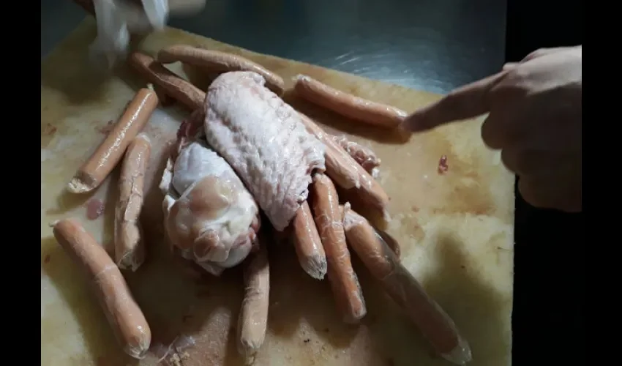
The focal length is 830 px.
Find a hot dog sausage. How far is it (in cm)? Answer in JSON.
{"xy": [336, 249], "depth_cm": 64.0}
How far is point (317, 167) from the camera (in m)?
0.67
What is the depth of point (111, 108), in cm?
76.3
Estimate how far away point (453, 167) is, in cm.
71.7
